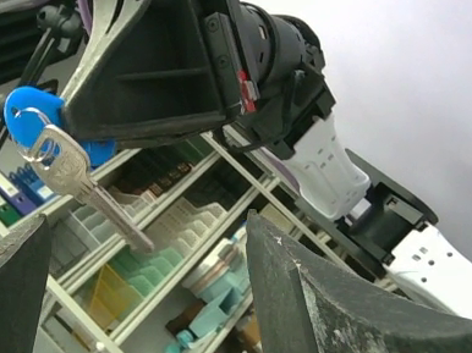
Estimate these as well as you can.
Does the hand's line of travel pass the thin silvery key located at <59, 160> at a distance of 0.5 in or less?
No
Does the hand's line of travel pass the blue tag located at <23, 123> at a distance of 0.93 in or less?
No
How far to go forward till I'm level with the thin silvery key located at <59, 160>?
Around 0.8 in
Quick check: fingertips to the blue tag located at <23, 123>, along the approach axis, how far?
Around 1.2 in
